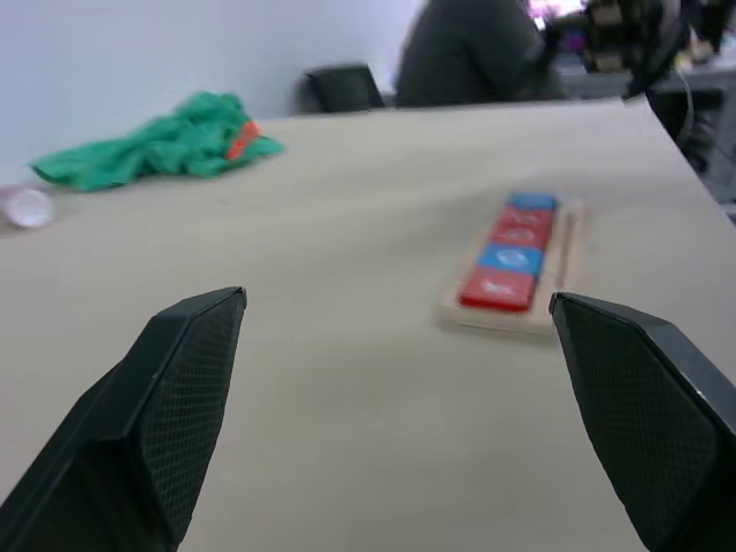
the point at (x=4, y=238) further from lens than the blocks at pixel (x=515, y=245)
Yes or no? Yes
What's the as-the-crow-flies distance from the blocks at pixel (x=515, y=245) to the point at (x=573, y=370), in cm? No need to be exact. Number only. 17
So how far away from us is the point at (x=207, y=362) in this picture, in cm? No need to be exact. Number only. 8
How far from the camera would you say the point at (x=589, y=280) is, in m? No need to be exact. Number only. 0.24
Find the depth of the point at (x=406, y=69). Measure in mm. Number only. 999
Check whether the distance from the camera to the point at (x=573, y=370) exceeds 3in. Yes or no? Yes
